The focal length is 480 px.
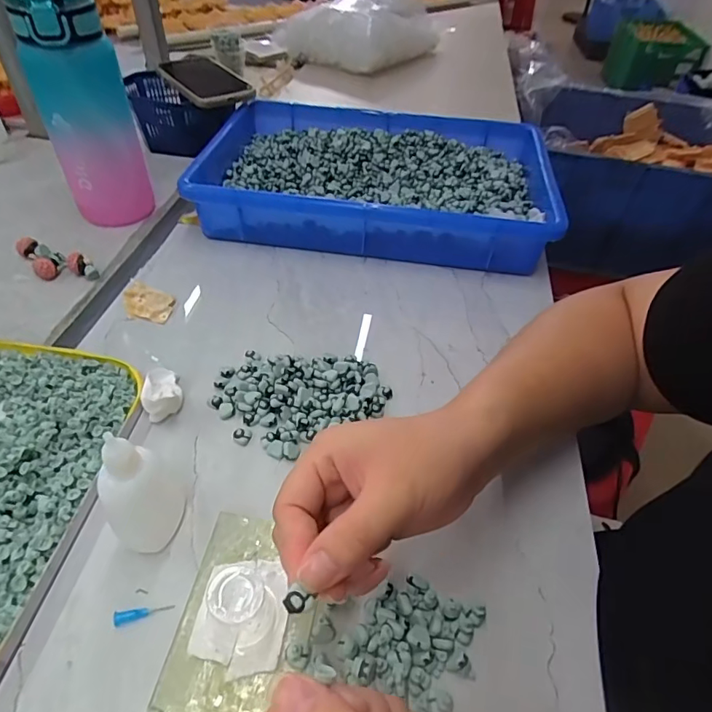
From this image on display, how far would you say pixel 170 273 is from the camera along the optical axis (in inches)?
18.35

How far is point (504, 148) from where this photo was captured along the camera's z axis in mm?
612

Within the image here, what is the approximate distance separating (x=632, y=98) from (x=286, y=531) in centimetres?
130.0

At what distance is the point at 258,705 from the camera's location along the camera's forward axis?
0.228 metres

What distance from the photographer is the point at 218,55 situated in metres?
0.849

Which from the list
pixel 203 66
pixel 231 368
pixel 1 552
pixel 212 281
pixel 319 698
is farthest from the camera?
pixel 203 66

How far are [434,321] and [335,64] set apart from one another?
0.746m

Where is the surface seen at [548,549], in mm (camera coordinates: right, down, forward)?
(118, 119, 296)

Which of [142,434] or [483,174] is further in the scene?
[483,174]

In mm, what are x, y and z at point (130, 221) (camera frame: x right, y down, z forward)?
(-243, -144, 524)

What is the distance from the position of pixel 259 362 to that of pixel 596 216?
0.795 metres

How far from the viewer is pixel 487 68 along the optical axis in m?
1.040

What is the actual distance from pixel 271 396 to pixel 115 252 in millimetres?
259

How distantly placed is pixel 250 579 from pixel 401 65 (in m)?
1.009

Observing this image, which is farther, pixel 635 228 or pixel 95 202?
pixel 635 228

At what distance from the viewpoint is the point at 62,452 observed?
1.025 feet

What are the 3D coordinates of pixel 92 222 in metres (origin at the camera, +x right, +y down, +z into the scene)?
(-0.280, -0.142, 0.516)

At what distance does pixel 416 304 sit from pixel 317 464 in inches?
10.42

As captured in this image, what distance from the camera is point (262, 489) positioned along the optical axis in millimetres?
314

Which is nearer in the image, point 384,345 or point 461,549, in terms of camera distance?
point 461,549

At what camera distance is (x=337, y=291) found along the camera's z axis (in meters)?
0.469

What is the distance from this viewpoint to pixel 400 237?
18.89 inches

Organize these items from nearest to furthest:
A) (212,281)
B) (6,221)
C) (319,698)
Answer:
(319,698)
(212,281)
(6,221)
